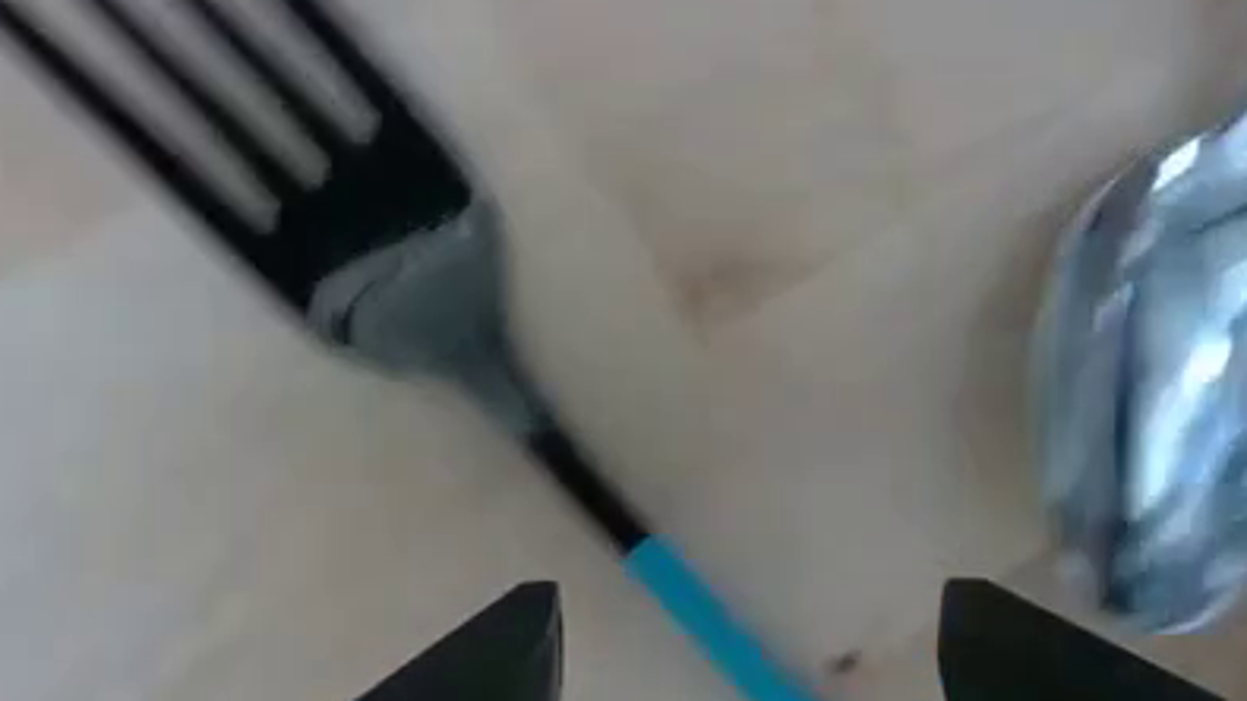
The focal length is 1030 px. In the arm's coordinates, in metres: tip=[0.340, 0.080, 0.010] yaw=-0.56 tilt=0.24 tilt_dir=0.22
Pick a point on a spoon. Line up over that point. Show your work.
Spoon: at (1188, 415)
Where the gripper would land: (731, 591)
Error right in the picture ≈ 0.049 m
Error up in the picture ≈ 0.023 m
Picture right, in the arm's axes = (cos(yaw), sin(yaw)) = (cos(-0.56), sin(-0.56)) = (0.847, -0.531)
Picture up, in the arm's axes = (-sin(yaw), cos(yaw)) = (0.531, 0.847)
Move = error right × picture right + error up × picture up = 0.049 × (0.847, -0.531) + 0.023 × (0.531, 0.847) = (0.054, -0.007) m
New position = tip + move = (0.340, 0.080) + (0.054, -0.007) = (0.394, 0.073) m
Distance to move = √(0.054² + (-0.007)²) = 0.054 m
Lined up before moving (within 0.02 m)? 0.054 ≥ 0.02, so no
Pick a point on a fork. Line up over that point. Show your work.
Fork: at (329, 178)
Where the gripper would land: (731, 591)
Error right in the picture ≈ -0.043 m
Error up in the picture ≈ 0.048 m
Picture right, in the arm's axes = (cos(yaw), sin(yaw)) = (cos(-0.56), sin(-0.56)) = (0.847, -0.531)
Picture up, in the arm's axes = (-sin(yaw), cos(yaw)) = (0.531, 0.847)
Move = error right × picture right + error up × picture up = -0.043 × (0.847, -0.531) + 0.048 × (0.531, 0.847) = (-0.011, 0.063) m
New position = tip + move = (0.340, 0.080) + (-0.011, 0.063) = (0.329, 0.143) m
Distance to move = √((-0.011)² + 0.063²) = 0.064 m
Lined up before moving (within 0.02 m)? 0.064 ≥ 0.02, so no
